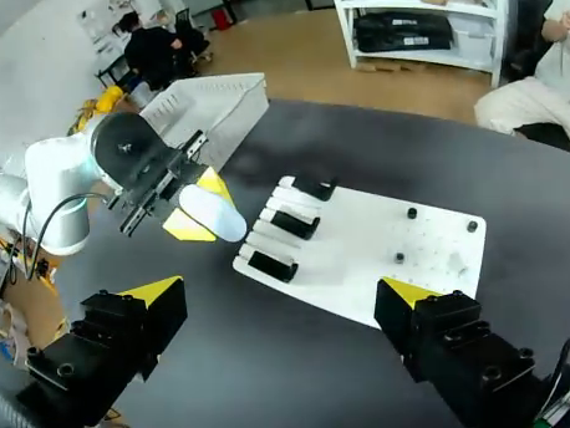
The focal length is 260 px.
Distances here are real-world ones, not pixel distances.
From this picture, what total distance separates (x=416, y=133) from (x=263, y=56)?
8.382 ft

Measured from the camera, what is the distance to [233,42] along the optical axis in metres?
3.00

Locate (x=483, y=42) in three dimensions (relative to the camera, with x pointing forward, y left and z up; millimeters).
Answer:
(1108, -1353, 1120)

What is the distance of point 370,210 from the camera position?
32.3 cm

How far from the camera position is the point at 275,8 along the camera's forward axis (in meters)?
3.07

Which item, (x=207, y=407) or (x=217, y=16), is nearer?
(x=207, y=407)

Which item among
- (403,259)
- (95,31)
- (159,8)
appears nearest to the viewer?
(403,259)

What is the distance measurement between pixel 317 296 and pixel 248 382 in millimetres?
135

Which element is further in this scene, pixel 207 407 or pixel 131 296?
pixel 207 407

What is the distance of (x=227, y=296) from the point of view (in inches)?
13.08

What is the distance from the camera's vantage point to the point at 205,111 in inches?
24.29

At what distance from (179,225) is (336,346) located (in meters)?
0.20

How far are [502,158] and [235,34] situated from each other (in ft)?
13.38

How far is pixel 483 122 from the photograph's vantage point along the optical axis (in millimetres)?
724

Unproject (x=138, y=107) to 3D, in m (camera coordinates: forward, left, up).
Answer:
(2.500, 1.684, 1.178)

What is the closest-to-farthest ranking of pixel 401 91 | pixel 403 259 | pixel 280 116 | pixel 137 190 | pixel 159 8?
pixel 137 190 → pixel 403 259 → pixel 280 116 → pixel 401 91 → pixel 159 8

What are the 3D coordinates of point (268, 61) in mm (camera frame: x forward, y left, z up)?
(2275, 171, 1489)

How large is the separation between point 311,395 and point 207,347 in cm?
14.6

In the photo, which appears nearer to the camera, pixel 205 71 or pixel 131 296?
pixel 131 296

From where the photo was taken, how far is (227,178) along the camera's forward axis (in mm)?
452

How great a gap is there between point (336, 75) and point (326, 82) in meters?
0.12

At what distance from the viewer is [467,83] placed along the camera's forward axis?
133.2cm

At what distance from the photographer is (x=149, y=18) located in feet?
9.37
